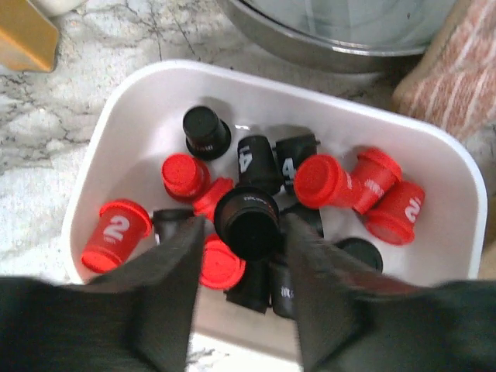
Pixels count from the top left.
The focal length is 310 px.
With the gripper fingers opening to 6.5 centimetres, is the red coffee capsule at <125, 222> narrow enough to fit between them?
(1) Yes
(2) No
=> 1
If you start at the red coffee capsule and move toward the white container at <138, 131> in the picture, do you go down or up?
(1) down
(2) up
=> 2
